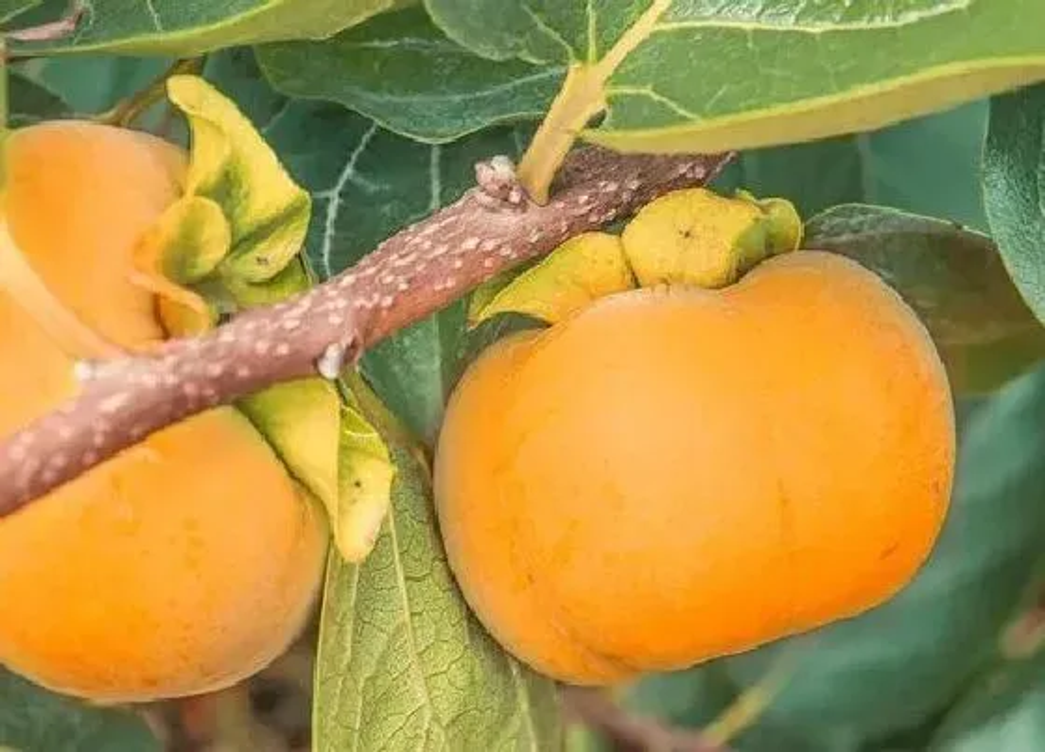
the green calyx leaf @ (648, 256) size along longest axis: 50mm
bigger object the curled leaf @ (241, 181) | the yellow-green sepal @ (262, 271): the yellow-green sepal
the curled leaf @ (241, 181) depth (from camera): 378mm
